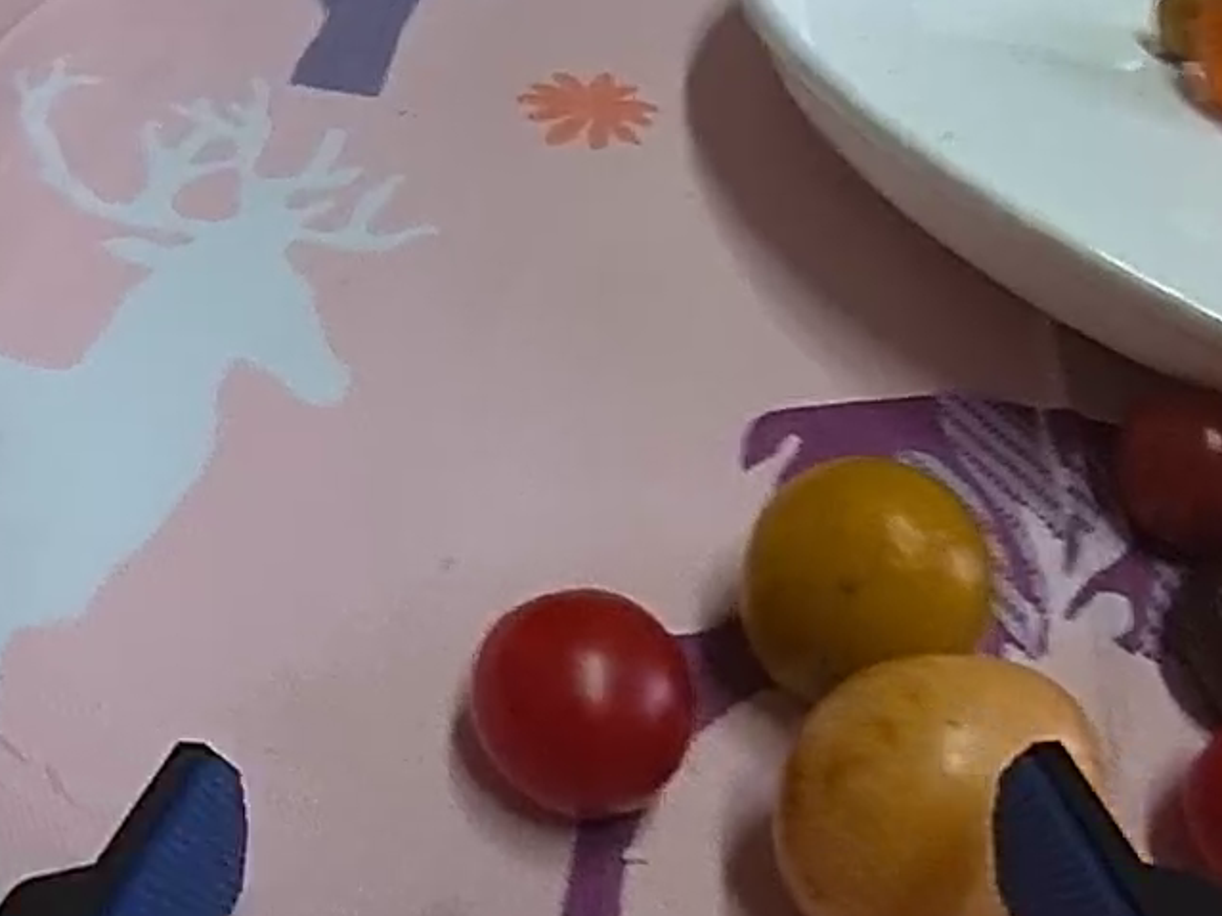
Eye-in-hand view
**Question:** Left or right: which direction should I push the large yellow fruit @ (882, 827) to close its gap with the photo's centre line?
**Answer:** left

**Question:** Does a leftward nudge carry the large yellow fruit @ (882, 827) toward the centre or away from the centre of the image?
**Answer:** toward the centre

